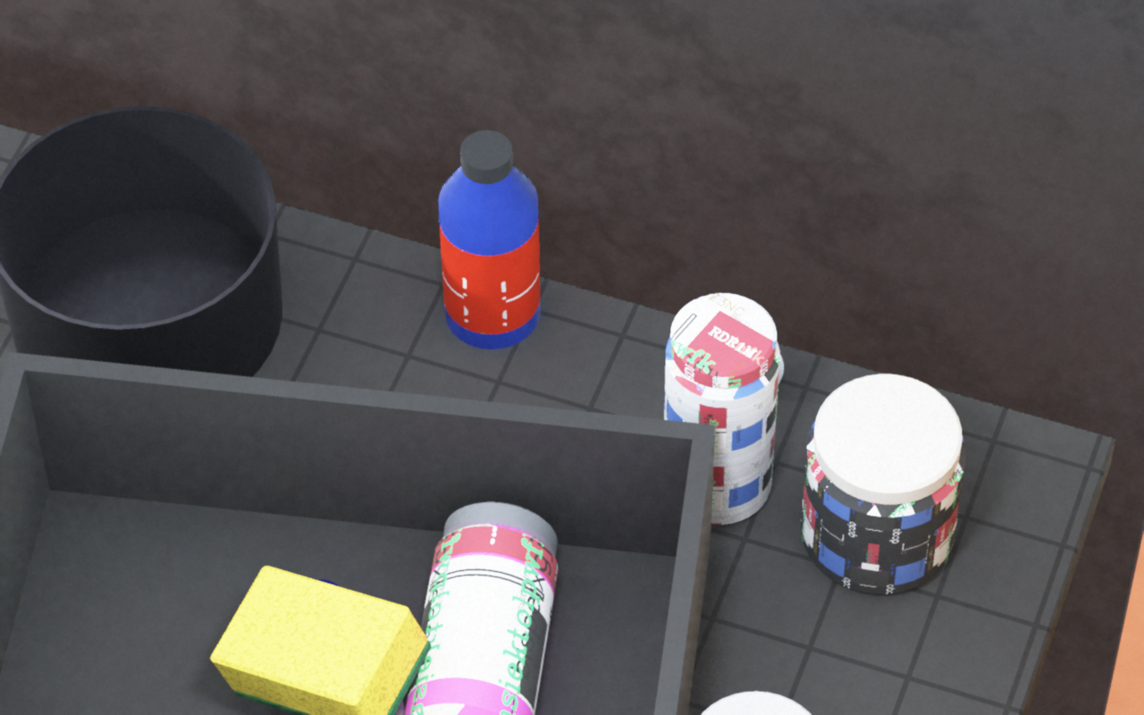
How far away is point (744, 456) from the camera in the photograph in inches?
80.62

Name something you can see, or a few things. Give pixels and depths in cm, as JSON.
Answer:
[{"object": "bottle", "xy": [490, 246], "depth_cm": 210.4}, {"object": "jar", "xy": [487, 613], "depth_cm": 198.1}]

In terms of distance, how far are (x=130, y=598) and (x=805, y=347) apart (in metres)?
0.605

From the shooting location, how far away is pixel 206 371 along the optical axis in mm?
2129

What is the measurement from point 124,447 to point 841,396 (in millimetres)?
412

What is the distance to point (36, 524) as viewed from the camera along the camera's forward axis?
2093 mm

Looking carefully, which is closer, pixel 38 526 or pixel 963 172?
pixel 38 526

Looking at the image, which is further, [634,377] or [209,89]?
[209,89]

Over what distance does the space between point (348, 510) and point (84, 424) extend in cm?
16.1

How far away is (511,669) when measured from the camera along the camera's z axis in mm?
1967

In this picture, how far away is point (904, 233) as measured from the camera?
2.356 meters

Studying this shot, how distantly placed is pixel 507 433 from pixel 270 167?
0.590 m

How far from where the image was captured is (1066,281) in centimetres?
233.6

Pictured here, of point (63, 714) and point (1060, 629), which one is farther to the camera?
point (1060, 629)

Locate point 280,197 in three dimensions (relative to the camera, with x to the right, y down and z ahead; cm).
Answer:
(-20.8, -11.4, 257.0)

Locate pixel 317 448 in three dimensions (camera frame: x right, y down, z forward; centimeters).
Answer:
(-14.4, 5.1, 204.8)

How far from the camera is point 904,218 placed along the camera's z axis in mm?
2345

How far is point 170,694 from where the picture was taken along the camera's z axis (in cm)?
203.3
